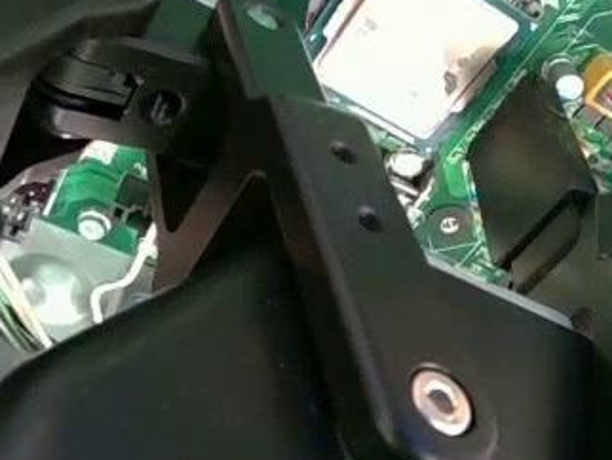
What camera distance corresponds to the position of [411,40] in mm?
146

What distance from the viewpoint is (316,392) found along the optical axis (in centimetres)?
7.2

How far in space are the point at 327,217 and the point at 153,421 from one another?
0.028 m

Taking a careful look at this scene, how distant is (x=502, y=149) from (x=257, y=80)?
0.072 metres

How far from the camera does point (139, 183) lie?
0.589 ft

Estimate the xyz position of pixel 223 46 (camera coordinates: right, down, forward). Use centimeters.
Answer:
(-1.2, -2.6, 10.7)

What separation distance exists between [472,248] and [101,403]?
141 millimetres

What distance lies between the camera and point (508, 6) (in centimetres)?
14.4

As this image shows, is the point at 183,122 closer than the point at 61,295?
Yes

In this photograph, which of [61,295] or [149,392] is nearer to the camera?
[149,392]

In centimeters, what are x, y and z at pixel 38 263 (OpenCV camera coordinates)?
(-7.3, 0.9, 21.3)

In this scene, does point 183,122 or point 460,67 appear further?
point 460,67

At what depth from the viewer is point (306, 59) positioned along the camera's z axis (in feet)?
0.356

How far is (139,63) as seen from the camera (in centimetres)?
10.4

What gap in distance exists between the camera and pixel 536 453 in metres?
0.078

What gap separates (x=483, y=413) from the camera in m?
0.070

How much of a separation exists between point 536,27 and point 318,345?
10.3 cm

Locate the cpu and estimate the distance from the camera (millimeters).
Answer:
(419, 33), 146 millimeters
